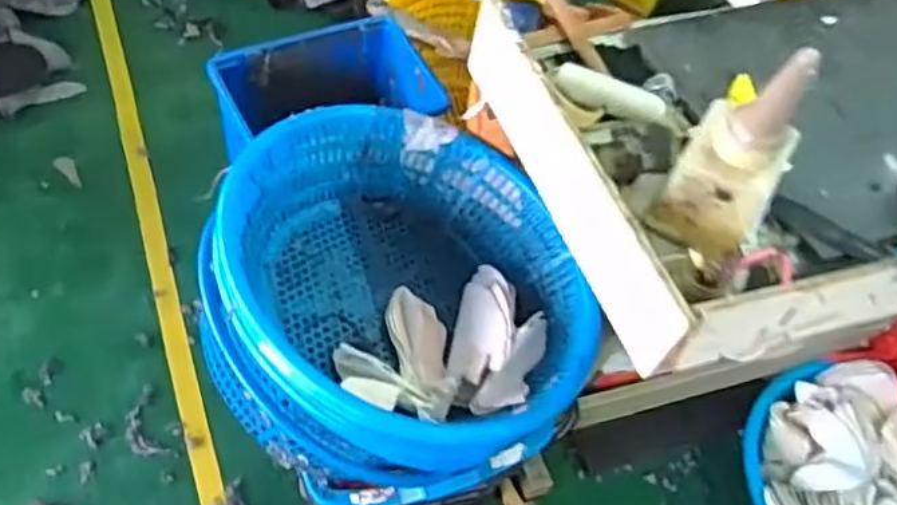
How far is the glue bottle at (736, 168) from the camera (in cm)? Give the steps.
Edge pixels: (809, 47), (706, 264)
True size ≈ 25.3 cm
Size in the image = √((809 - 706)² + (264 - 47)²) = 240 px
Focal length ≈ 770 px
Depth = focal length × true size / size in the image = 770 × 25.3 / 240 = 81.2 cm
